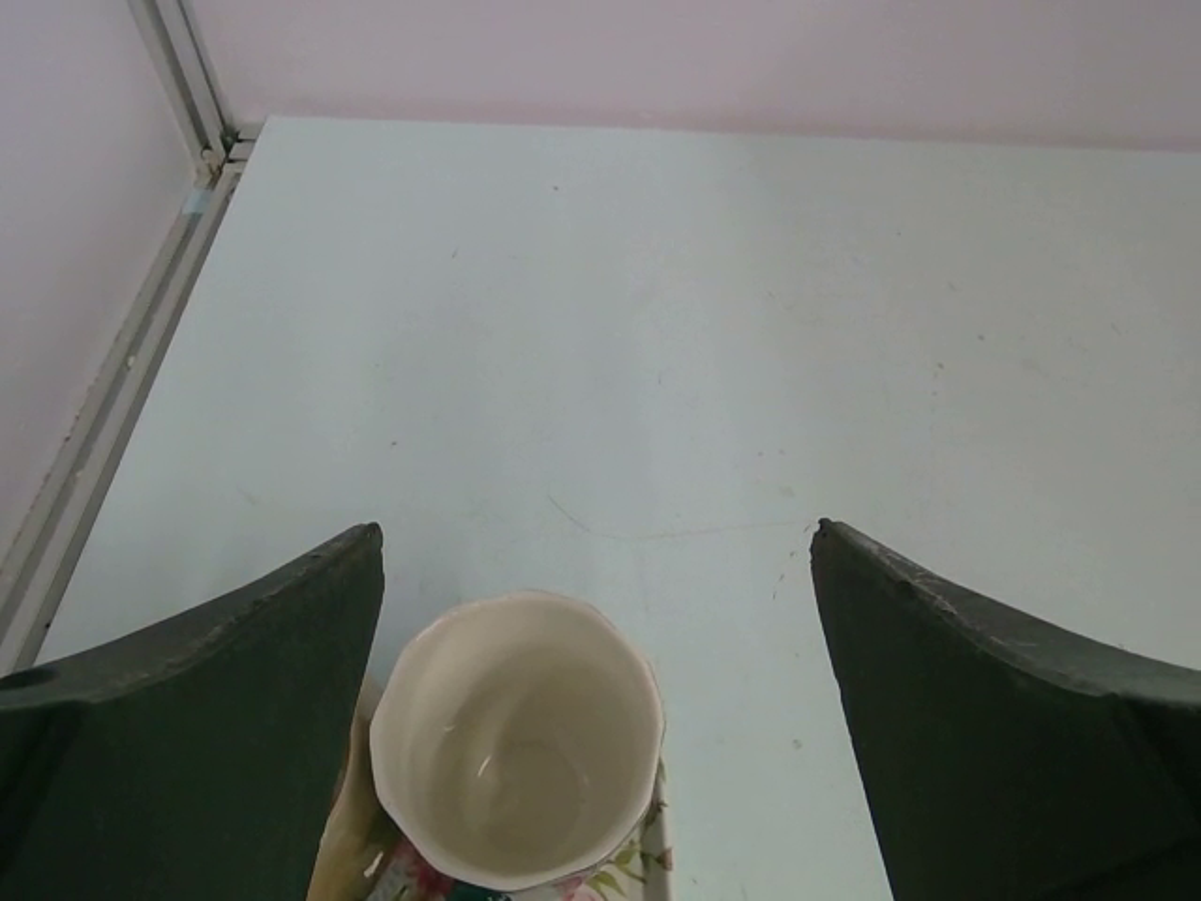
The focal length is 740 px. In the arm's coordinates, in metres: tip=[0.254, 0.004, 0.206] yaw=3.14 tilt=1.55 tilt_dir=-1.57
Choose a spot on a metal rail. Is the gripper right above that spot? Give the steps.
Metal rail: at (113, 376)
Spot straight below the gripper: (581, 743)
Offset right in the picture ≈ -0.294 m
Offset up in the picture ≈ 0.243 m
Picture right, in the arm's axes = (cos(yaw), sin(yaw)) = (cos(3.14), sin(3.14)) = (-1.000, 0.002)
Picture up, in the arm's axes = (-sin(yaw), cos(yaw)) = (-0.002, -1.000)
Move = offset right * picture right + offset up * picture up = -0.294 * (-1.000, 0.002) + 0.243 * (-0.002, -1.000) = (0.294, -0.244) m
Goal = tip + move = (0.254, 0.004) + (0.294, -0.244) = (0.548, -0.240) m
Distance to move = sqrt(0.294^2 + (-0.244)^2) = 0.382 m
Lined up (within 0.02 m)? 0.382 >= 0.02, so no
